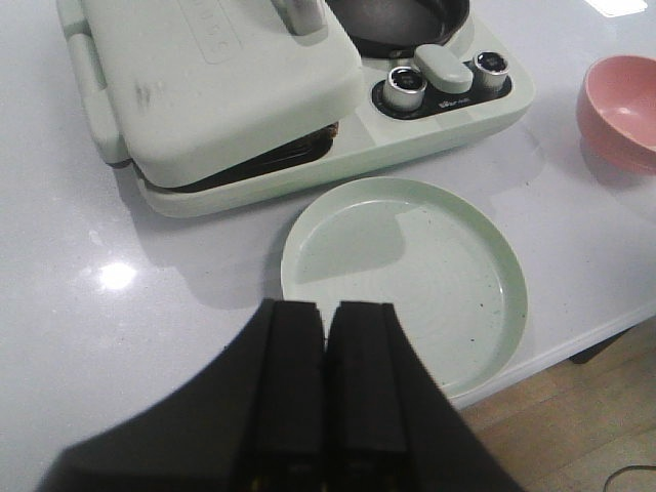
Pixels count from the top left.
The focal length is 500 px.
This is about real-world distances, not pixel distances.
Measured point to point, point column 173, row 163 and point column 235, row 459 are 10.9 in apart.
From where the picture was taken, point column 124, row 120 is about 12.9 in away.
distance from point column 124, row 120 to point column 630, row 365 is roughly 50.5 in
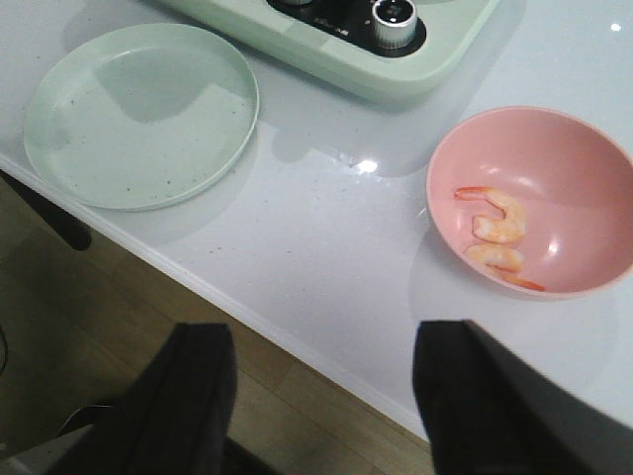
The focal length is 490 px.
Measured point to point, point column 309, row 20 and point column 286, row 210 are 5.7 in apart.
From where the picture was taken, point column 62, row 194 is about 14.5 in away.
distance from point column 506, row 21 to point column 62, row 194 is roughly 16.1 in
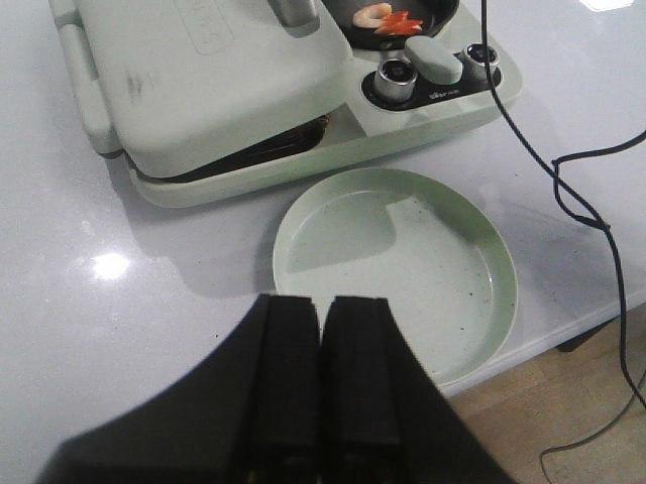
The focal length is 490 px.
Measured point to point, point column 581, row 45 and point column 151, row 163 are 20.5 in apart.
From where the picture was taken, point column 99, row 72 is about 13.6 in away.
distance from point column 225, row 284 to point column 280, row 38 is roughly 7.1 in
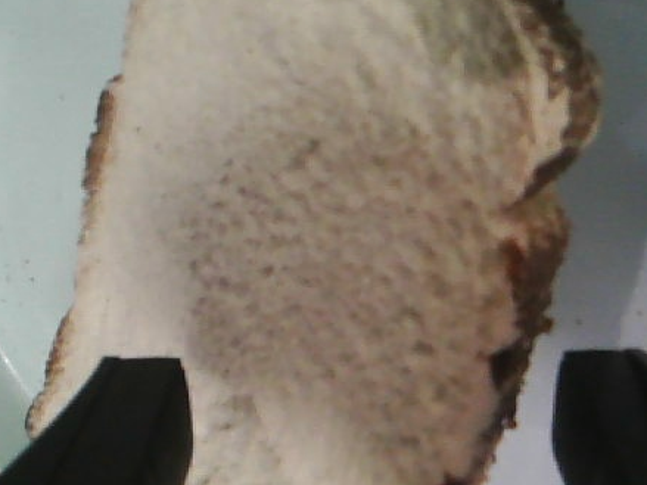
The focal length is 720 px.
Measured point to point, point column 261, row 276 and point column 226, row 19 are 1.9 in apart.
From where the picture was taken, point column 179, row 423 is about 4.3 in away.
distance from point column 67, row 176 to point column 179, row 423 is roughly 5.2 in
